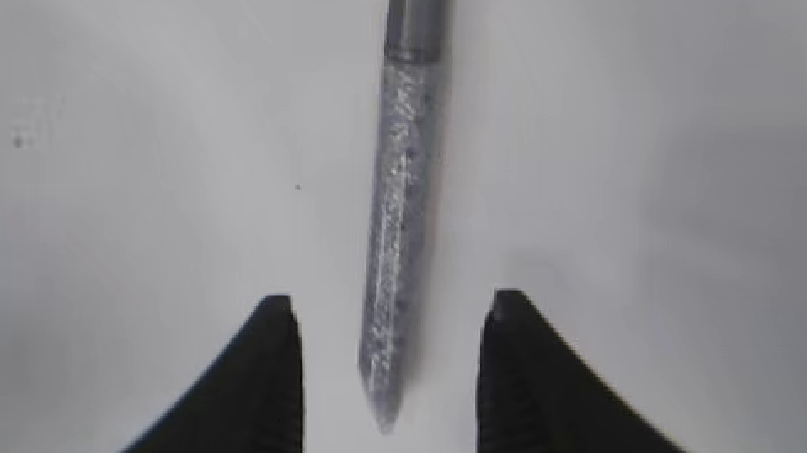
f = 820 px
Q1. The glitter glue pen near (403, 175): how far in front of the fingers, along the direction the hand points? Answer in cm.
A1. Roughly 7.9cm.

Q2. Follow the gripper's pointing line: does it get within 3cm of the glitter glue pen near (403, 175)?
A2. yes

